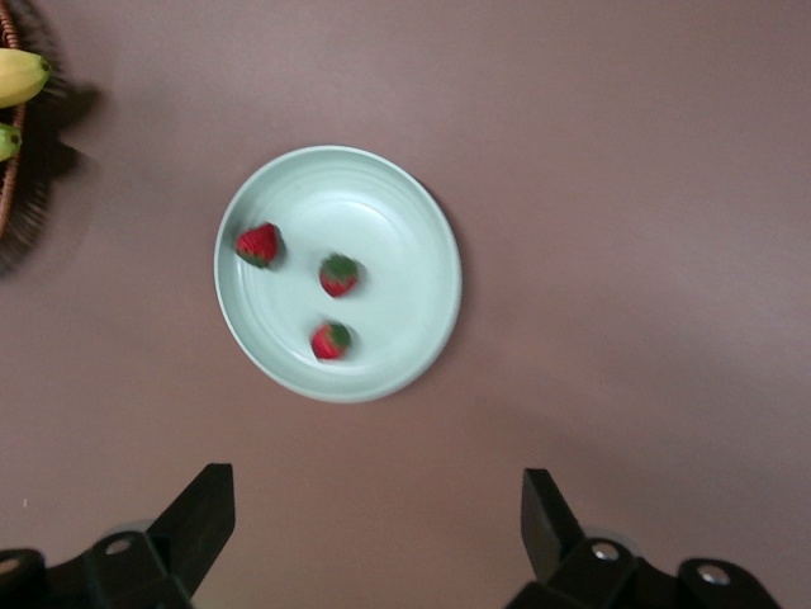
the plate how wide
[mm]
In reality, the plate is 201 millimeters wide.
